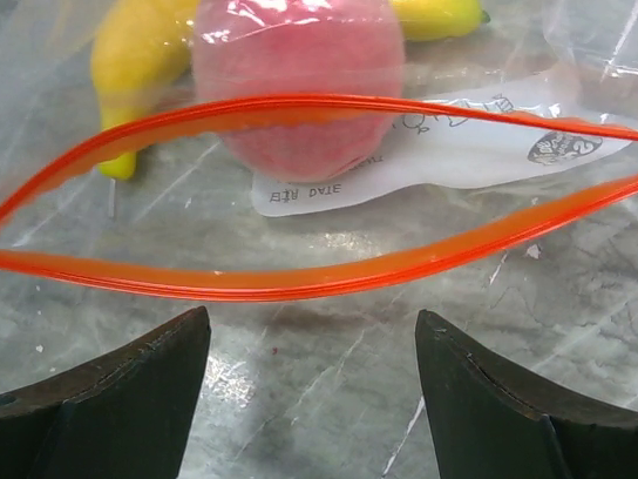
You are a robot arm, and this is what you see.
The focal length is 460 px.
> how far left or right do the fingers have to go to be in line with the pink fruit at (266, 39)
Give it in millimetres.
Left 14 millimeters
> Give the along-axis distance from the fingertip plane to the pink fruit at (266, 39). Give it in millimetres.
66 millimeters
